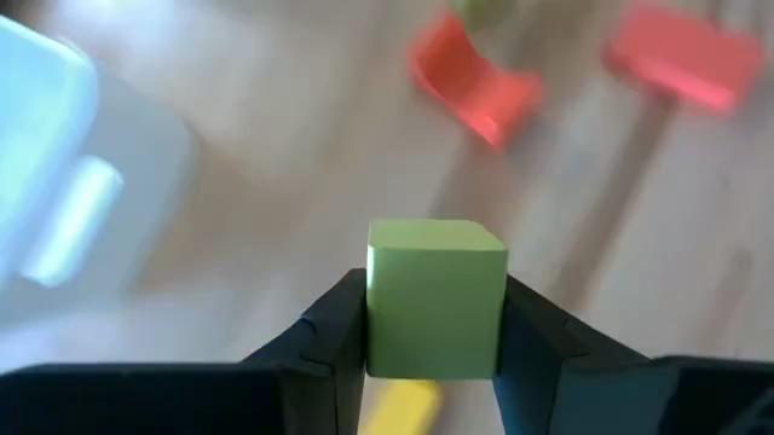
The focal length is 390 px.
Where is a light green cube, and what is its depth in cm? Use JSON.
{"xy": [434, 296], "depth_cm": 8.2}
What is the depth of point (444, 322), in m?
0.083
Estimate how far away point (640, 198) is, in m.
0.192
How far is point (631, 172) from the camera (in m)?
0.194
